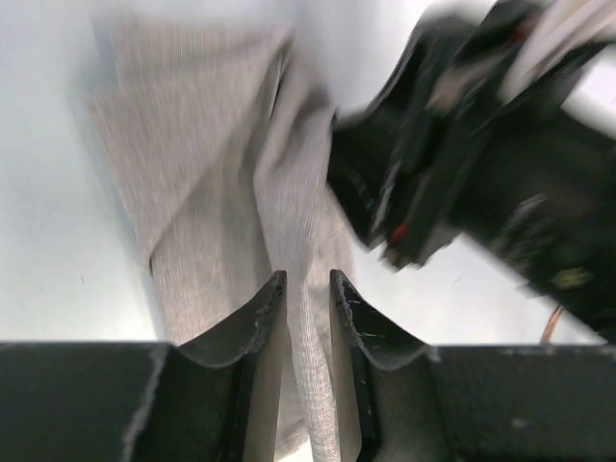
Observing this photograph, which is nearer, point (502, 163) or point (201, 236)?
point (502, 163)

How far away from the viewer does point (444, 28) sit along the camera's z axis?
0.10m

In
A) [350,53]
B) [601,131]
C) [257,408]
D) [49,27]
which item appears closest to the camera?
[257,408]

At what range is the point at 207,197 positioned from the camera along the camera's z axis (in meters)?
0.18

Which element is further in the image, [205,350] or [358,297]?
[358,297]

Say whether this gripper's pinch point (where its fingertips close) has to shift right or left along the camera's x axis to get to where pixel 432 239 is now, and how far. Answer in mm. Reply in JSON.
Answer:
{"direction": "right", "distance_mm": 48}

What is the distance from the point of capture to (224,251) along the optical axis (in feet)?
0.63

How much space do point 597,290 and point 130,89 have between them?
18.4 cm

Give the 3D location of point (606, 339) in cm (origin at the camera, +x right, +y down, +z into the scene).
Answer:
(8.8, 3.3, 10.8)

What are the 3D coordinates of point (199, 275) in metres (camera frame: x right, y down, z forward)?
(-0.054, 0.024, 0.188)

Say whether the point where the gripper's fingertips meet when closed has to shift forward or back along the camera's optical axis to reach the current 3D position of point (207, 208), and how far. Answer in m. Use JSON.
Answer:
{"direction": "forward", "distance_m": 0.037}

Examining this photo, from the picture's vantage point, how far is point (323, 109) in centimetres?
19.8

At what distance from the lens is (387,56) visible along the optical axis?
22.2cm

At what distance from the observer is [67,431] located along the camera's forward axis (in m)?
0.03

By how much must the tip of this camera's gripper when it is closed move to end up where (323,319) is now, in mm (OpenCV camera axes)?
(12, 35, 67)

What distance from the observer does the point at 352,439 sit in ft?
0.23

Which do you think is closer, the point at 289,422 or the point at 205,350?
the point at 205,350

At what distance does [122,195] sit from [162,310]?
0.06m

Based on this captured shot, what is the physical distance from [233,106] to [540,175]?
0.436ft

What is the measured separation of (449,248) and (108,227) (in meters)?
0.23

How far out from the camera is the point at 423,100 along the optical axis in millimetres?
116

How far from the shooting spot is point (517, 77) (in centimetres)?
9.9

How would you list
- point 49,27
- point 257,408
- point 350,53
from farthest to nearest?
point 350,53, point 49,27, point 257,408

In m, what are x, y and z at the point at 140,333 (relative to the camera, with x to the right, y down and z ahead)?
(-0.083, 0.053, 0.185)

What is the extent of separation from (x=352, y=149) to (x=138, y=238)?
0.11 meters

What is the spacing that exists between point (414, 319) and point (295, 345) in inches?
4.67

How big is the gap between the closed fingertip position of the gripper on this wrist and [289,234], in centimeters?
3.6
